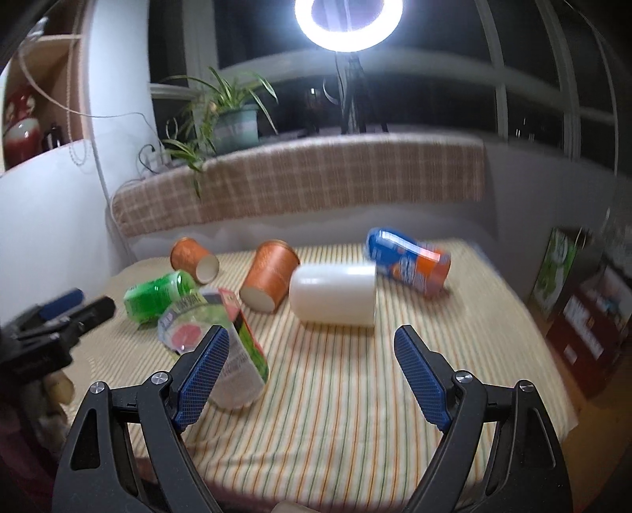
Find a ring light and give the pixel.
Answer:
(348, 19)

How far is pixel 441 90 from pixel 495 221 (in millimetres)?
927

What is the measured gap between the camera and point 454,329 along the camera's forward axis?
0.248 metres

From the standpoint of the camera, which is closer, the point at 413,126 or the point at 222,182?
the point at 222,182

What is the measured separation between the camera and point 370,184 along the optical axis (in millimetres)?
438

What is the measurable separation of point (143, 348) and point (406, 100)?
1351 millimetres

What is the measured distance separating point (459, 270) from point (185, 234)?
0.588 meters

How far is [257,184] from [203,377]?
43.1 cm

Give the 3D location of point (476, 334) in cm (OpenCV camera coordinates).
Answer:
(19.9, 8.7, 23.3)

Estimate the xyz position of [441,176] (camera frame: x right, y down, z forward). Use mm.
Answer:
(256, -168, 407)

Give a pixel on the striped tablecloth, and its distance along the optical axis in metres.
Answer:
[336, 394], 0.209 metres

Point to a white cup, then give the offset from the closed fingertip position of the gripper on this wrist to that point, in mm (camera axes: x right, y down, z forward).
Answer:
(334, 294), offset (23, -2, 124)

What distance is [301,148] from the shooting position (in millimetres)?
416

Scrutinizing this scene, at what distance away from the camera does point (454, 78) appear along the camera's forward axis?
81.8cm

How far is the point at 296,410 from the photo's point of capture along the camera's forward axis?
0.653 feet

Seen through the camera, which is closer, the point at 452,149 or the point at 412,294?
the point at 412,294

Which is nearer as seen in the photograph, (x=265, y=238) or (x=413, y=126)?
(x=265, y=238)

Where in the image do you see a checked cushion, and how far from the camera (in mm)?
[300, 182], 448 mm

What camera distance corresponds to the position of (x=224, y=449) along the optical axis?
0.163m

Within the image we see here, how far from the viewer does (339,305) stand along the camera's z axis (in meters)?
0.253

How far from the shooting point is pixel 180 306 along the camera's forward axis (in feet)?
0.652

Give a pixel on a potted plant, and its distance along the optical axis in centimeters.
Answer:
(233, 118), 49.8 centimeters
